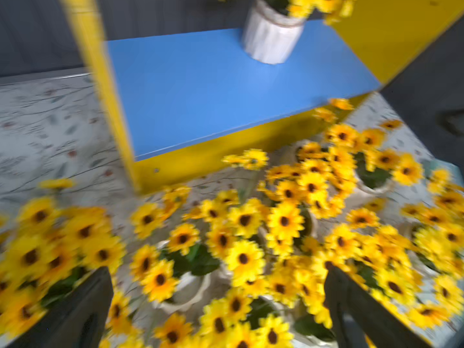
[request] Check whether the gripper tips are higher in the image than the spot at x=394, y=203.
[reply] No.
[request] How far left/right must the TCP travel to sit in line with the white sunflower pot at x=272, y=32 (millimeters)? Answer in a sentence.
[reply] The sideways correction needed to align the end effector with the white sunflower pot at x=272, y=32 is 88 millimeters to the right.
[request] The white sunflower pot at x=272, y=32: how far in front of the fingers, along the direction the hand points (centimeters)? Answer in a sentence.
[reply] Along the gripper's pointing direction, the white sunflower pot at x=272, y=32 lies ahead of the fingertips by 32.6 centimeters.
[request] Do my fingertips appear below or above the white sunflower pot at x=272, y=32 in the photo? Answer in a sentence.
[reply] The fingertips appear below the white sunflower pot at x=272, y=32 in the photo.
